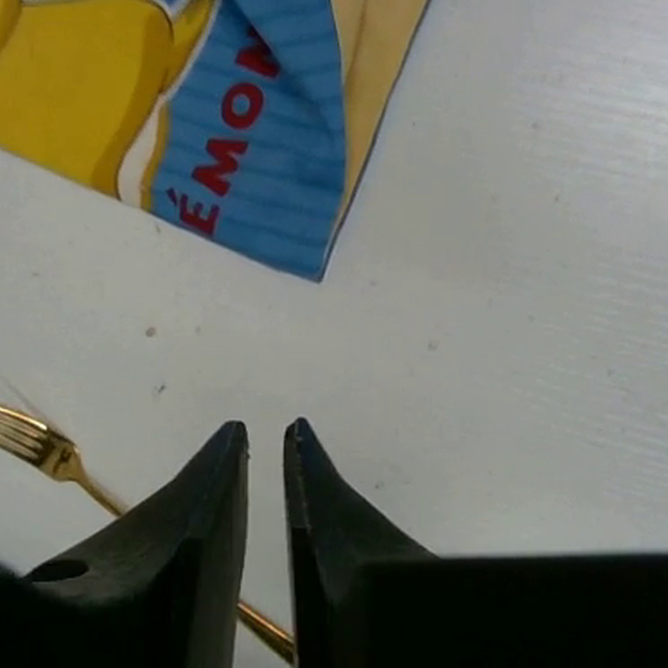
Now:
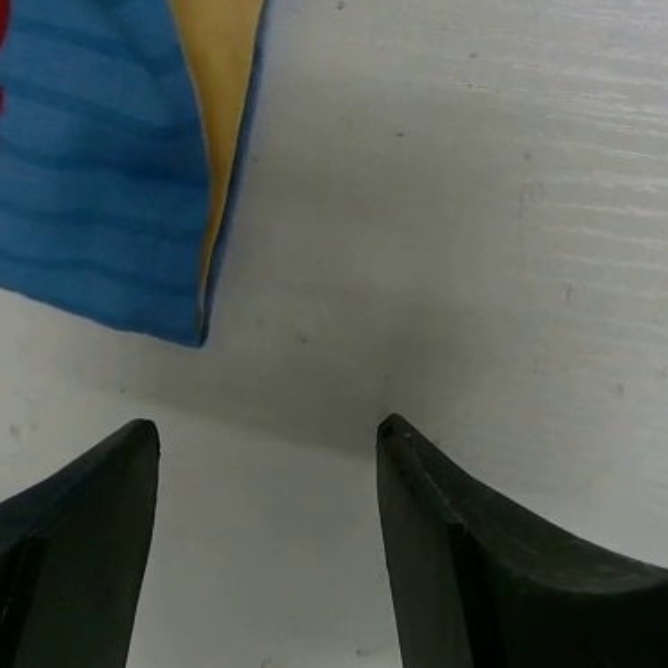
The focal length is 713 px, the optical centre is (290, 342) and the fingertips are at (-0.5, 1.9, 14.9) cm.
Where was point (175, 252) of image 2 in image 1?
[319, 224]
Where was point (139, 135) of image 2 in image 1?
[315, 164]
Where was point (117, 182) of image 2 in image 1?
[298, 187]
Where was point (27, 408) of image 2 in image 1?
[209, 317]
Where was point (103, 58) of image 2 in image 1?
[306, 130]
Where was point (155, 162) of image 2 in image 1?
[320, 178]
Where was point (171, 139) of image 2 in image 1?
[331, 166]
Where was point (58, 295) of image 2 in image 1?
[250, 245]
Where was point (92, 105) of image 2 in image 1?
[296, 149]
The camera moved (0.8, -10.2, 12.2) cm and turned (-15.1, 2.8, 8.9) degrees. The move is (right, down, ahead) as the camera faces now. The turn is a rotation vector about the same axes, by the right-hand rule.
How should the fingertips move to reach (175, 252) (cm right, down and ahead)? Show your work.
Same point in image 1: (319, 224)
Lens distortion: small
Corrected for the turn = (319, 224) rotated by (15.1, -2.8, -8.9) degrees = (249, 17)
Shift in y = 17 - 252 = -235 px
Pixels from centre = 17 - 342 = -325 px
Depth = (focal length * move down - pixels from centre * move ahead) / shift = (713 * (-10.2) - (-325) * 12.2) / (-235) = (-7272.6 - (-3965)) / (-235) = -3307.6 / (-235) = 14.1 cm
Right of the camera = (x - centre x) * depth / focal length = (175 - 290) * 14.1 / 713 = -2.3 cm
Down from the camera = (y - centre y) * depth / focal length = (252 - 342) * 14.1 / 713 = -1.8 cm
Offset = (right, down, depth) - fingertips = (-2.3, -1.8, 14.1) - (-0.5, 1.9, 14.9) = (-1.8, -3.7, -0.8) cm
Between the fingers? no
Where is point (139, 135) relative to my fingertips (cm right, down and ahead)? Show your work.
Same point in image 1: (315, 164)
Lens distortion: small
Corrected for the turn = (315, 164) rotated by (15.1, -2.8, -8.9) degrees = (234, -54)
Shift in y = -54 - 135 = -189 px
Pixels from centre = -54 - 342 = -396 px
Depth = (focal length * move down - pixels from centre * move ahead) / shift = (713 * (-10.2) - (-396) * 12.2) / (-189) = (-7272.6 - (-4831.2)) / (-189) = -2441.4 / (-189) = 12.9 cm
Right of the camera = (x - centre x) * depth / focal length = (139 - 290) * 12.9 / 713 = -2.7 cm
Down from the camera = (y - centre y) * depth / focal length = (135 - 342) * 12.9 / 713 = -3.7 cm
Offset = (right, down, depth) - fingertips = (-2.7, -3.7, 12.9) - (-0.5, 1.9, 14.9) = (-2.2, -5.6, -2.0) cm
Between the fingers? no
